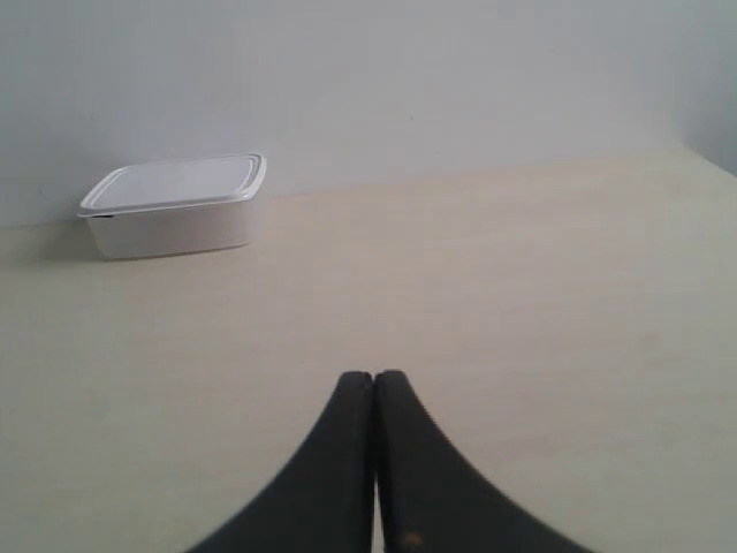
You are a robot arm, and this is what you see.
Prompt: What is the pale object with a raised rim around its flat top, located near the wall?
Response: It is a rectangular container with a lid.

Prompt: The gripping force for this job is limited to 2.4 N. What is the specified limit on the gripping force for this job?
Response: The gripping force is limited to 2.4 N.

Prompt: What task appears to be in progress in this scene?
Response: Possibly approaching an object to grasp it

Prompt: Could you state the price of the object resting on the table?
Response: The price cannot be determined from the photo.

Prompt: Tell me the distance between the point at (696, 281) and the container at (173, 209). [cm]
Response: 49.6 centimetres

Prompt: What distance is the point at (73, 225) from the camera at? [cm]
Response: 73.5 centimetres

